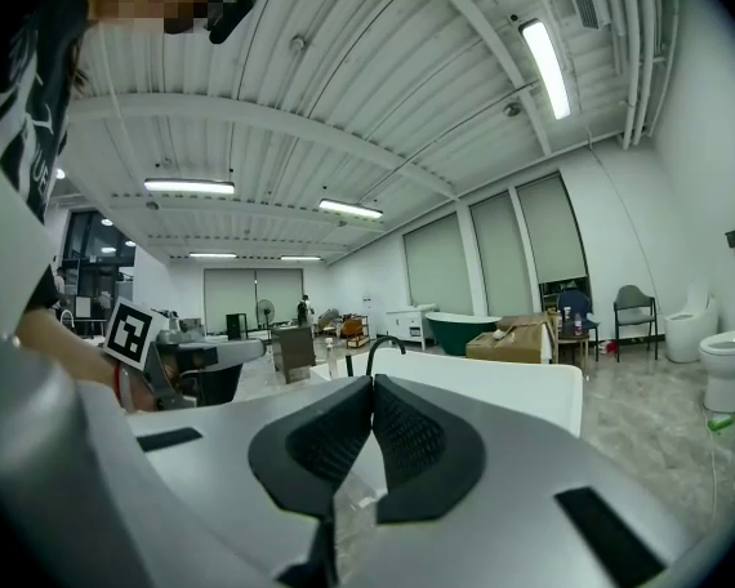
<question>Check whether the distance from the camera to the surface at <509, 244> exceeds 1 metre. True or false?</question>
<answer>true</answer>
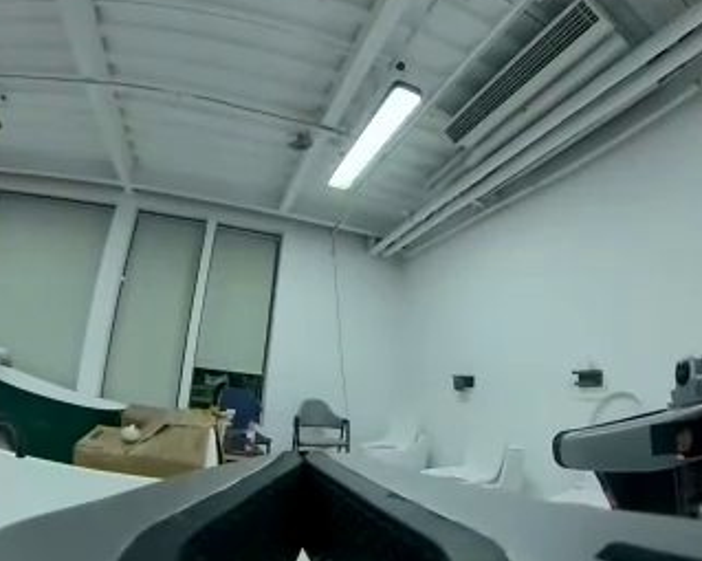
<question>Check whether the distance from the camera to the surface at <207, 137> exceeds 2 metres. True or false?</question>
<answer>true</answer>
